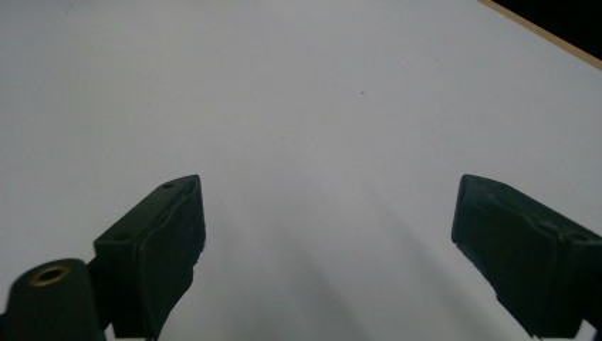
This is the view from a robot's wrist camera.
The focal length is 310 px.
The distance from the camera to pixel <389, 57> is 10.4 inches.
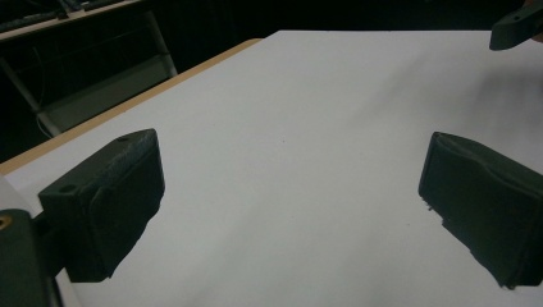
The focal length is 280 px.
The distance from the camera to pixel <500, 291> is 5.8 inches.
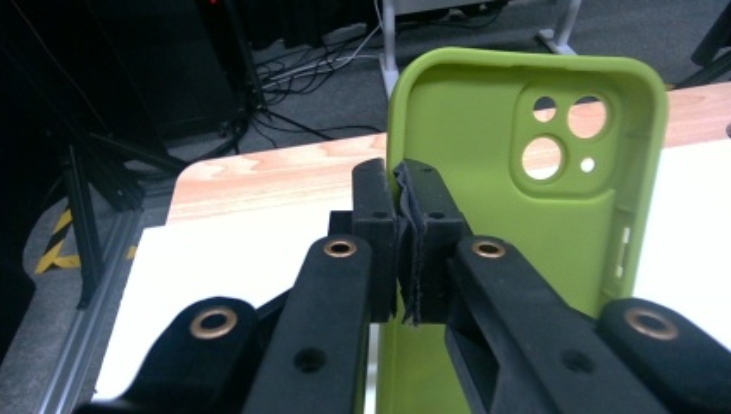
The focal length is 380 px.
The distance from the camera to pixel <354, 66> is 69.1 inches.
